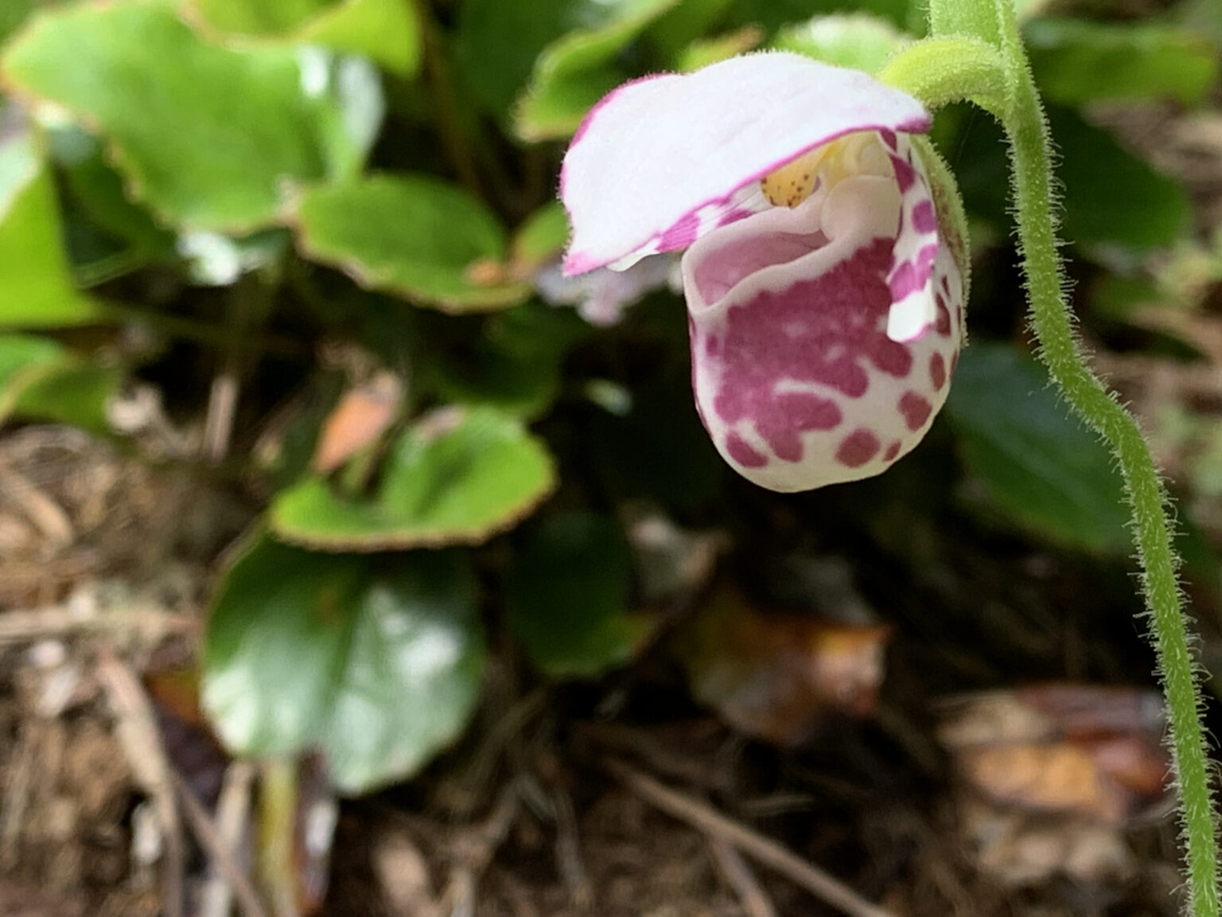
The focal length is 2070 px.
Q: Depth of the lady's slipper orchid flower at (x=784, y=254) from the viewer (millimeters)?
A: 150 millimeters
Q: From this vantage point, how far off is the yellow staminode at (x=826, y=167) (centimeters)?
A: 15.2 centimeters
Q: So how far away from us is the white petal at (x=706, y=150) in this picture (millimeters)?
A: 133 millimeters
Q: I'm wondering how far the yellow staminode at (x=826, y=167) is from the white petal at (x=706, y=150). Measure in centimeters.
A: 2.1 centimeters
